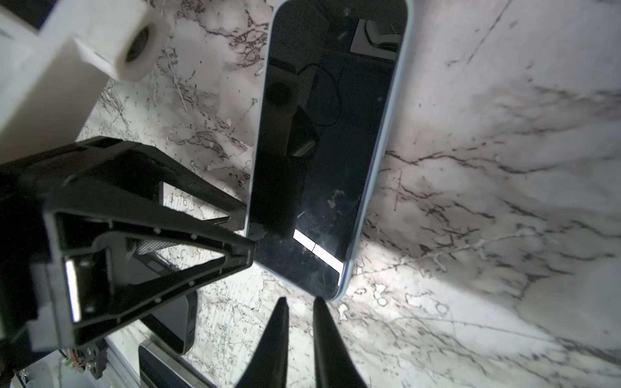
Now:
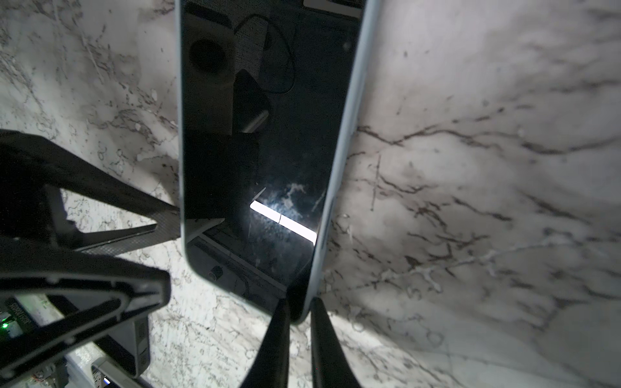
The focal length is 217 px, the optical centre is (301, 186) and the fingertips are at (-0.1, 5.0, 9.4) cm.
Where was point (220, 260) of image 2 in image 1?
[272, 248]
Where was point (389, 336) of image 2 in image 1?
[407, 308]
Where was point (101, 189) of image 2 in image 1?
[198, 187]
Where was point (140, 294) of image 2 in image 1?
[236, 255]
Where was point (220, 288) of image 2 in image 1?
[270, 272]
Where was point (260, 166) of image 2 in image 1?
[311, 177]
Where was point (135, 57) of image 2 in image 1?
[217, 95]
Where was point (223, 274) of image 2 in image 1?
[275, 259]
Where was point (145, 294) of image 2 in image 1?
[239, 256]
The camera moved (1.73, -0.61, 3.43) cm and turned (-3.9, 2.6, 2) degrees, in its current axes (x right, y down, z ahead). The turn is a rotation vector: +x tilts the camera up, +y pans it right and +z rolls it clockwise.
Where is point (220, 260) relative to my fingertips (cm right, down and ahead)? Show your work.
In image 1: (272, 248)
Lens distortion: small
Corrected for the turn = (272, 248) rotated by (3.9, -2.6, -2) degrees = (264, 234)
Disparity in x = 264 - 220 = 44 px
Pixels from centre = 264 - 301 = -37 px
Depth = (focal length * move right - pixels from centre * move ahead) / disparity = (217 * 1.73 - (-37) * 3.43) / 44 = (375.41 - (-126.91)) / 44 = 502.32 / 44 = 11.4 cm
Right of the camera ~ -4.3 cm
Down from the camera ~ 3.6 cm
From the fingertips = (right, down, depth) - fingertips = (-4.3, 3.6, 11.4) - (-0.1, 5.0, 9.4) = (-4.2, -1.4, 2.0) cm
Would the fingertips close on that exact spot? no
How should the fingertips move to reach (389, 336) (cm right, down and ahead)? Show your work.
In image 1: (407, 308)
Lens distortion: small
Corrected for the turn = (407, 308) rotated by (3.9, -2.6, -2) degrees = (395, 284)
Disparity in y = 284 - 336 = -52 px
Pixels from centre = 284 - 186 = 98 px
Depth = (focal length * move down - pixels from centre * move ahead) / disparity = (217 * (-0.61) - 98 * 3.43) / (-52) = (-132.37 - 336.14) / (-52) = -468.51 / (-52) = 9.0 cm
Right of the camera ~ 3.7 cm
Down from the camera ~ 5.8 cm
From the fingertips = (right, down, depth) - fingertips = (3.7, 5.8, 9.0) - (-0.1, 5.0, 9.4) = (3.8, 0.8, -0.4) cm
Would the fingertips close on that exact spot? maybe
